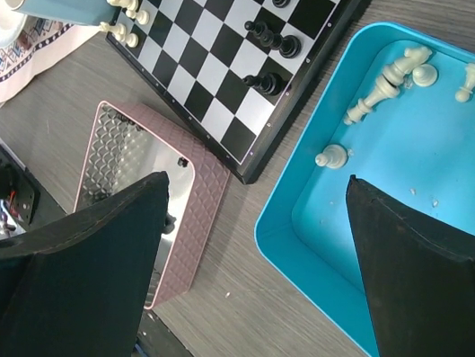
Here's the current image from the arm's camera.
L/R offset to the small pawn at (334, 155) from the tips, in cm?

Right by 5.8 cm.

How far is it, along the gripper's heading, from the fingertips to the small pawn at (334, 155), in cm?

8.6 cm.

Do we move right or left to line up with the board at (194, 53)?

Left.

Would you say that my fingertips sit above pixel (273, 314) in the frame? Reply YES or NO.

YES.

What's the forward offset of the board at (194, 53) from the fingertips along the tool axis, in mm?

214 mm.

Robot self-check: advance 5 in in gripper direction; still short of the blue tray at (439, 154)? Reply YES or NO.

NO.

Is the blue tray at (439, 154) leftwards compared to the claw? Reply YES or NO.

NO.

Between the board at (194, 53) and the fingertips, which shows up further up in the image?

The board at (194, 53).

